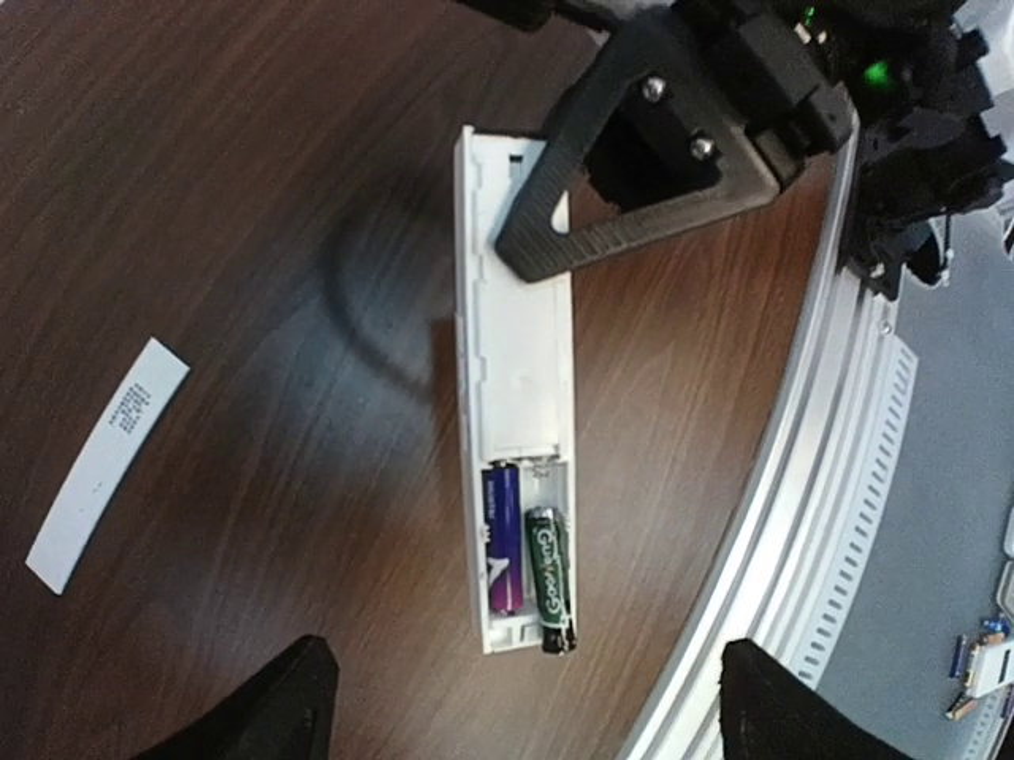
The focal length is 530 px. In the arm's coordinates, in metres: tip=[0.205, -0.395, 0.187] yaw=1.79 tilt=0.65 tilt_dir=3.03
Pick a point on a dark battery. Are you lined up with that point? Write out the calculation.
Dark battery: at (501, 494)
Where the gripper would land if it went straight down: (482, 615)
Offset right in the image ≈ 0.004 m
Offset up in the image ≈ 0.035 m
Image right, in the arm's axes = (cos(yaw), sin(yaw)) = (cos(1.79), sin(1.79)) = (-0.217, 0.976)
Image up, in the arm's axes = (-sin(yaw), cos(yaw)) = (-0.976, -0.217)
Move = offset right × image right + offset up × image up = 0.004 × (-0.217, 0.976) + 0.035 × (-0.976, -0.217) = (-0.035, -0.004) m
Goal = tip + move = (0.205, -0.395) + (-0.035, -0.004) = (0.170, -0.399) m
Distance to move = √((-0.035)² + (-0.004)²) = 0.035 m
Lined up (within 0.02 m)? 0.035 ≥ 0.02, so no
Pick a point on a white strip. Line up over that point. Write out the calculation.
White strip: at (135, 407)
Where the gripper would land if it went straight down: (482, 615)
Offset right in the image ≈ -0.167 m
Offset up in the image ≈ 0.071 m
Image right, in the arm's axes = (cos(yaw), sin(yaw)) = (cos(1.79), sin(1.79)) = (-0.217, 0.976)
Image up, in the arm's axes = (-sin(yaw), cos(yaw)) = (-0.976, -0.217)
Move = offset right × image right + offset up × image up = -0.167 × (-0.217, 0.976) + 0.071 × (-0.976, -0.217) = (-0.033, -0.178) m
Goal = tip + move = (0.205, -0.395) + (-0.033, -0.178) = (0.172, -0.573) m
Distance to move = √((-0.033)² + (-0.178)²) = 0.181 m
Lined up before moving (within 0.02 m)? 0.181 ≥ 0.02, so no
